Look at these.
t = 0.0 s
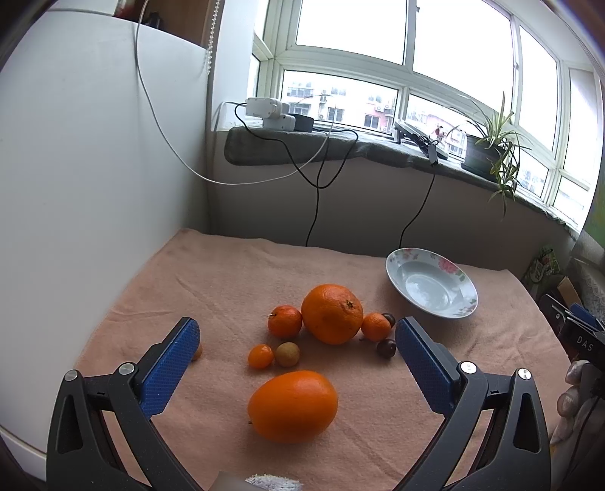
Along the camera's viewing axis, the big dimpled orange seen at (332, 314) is 9.3 in out.
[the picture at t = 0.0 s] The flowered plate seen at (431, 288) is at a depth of 14.0 in.
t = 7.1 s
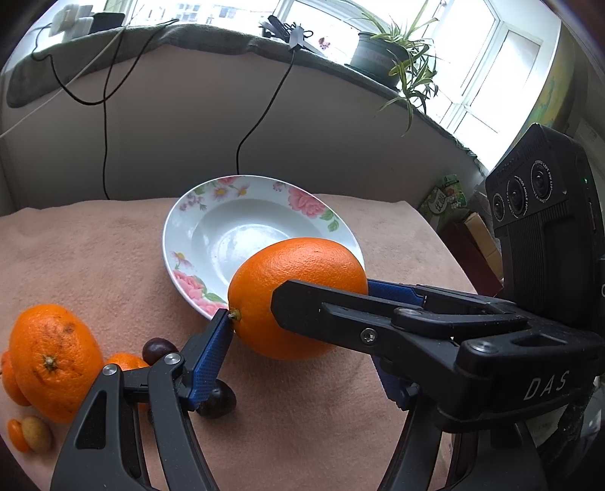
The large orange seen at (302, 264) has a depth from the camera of 4.0 in.
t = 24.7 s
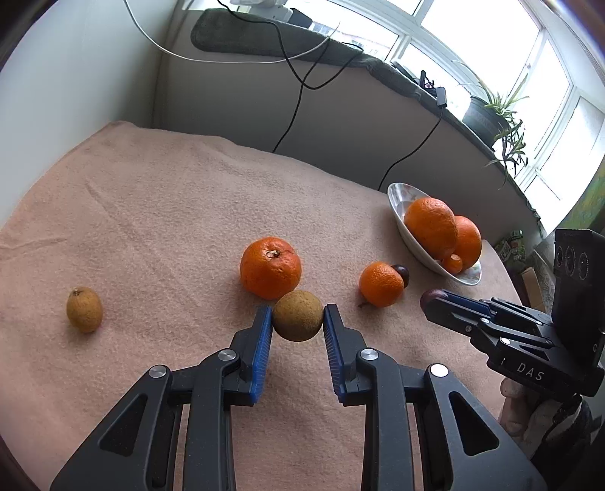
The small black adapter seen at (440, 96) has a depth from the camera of 13.3 in.
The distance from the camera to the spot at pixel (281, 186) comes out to 9.4 in.
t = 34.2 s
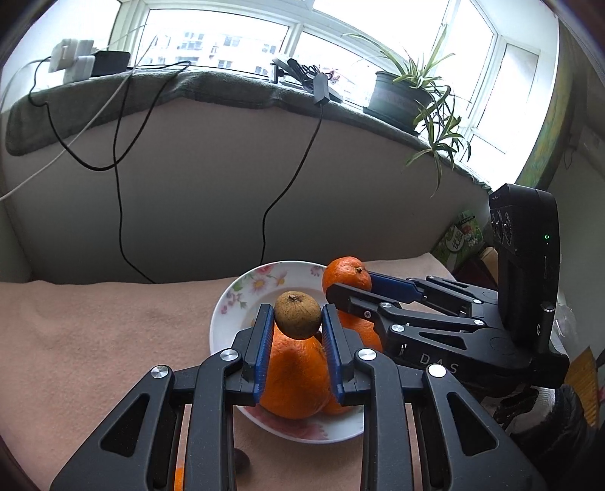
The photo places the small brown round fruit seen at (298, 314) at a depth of 4.3 in.
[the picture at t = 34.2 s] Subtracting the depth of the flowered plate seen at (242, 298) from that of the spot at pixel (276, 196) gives 6.4 in.
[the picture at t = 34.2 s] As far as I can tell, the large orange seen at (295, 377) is 4.7 in from the camera.
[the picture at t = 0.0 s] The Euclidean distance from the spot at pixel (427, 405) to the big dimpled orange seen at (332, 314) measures 6.2 in.
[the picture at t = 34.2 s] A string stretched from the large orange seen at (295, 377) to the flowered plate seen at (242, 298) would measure 4.0 in.
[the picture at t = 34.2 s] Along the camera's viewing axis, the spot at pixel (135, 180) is 9.6 in out.
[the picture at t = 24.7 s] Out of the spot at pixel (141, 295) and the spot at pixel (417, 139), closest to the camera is the spot at pixel (141, 295).
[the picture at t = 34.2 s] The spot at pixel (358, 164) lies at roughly 15.2 in from the camera.
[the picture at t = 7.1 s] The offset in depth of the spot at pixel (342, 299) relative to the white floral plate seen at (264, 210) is -6.7 in.
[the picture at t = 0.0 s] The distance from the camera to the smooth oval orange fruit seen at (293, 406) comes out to 5.6 in.
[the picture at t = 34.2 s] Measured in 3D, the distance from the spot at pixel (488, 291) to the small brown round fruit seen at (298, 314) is 6.4 in.
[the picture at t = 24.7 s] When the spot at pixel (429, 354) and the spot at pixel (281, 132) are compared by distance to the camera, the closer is the spot at pixel (429, 354).
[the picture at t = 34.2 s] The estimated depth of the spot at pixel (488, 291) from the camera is 5.6 in.
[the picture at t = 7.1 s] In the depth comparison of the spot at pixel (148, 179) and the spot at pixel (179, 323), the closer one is the spot at pixel (179, 323).
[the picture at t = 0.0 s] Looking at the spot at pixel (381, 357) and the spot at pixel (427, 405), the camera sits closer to the spot at pixel (427, 405).
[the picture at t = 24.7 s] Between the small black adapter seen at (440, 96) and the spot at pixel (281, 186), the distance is 16.5 in.
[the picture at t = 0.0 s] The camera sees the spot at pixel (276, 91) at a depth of 39.5 in.
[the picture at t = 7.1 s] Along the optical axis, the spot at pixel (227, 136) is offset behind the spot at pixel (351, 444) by 8.2 in.
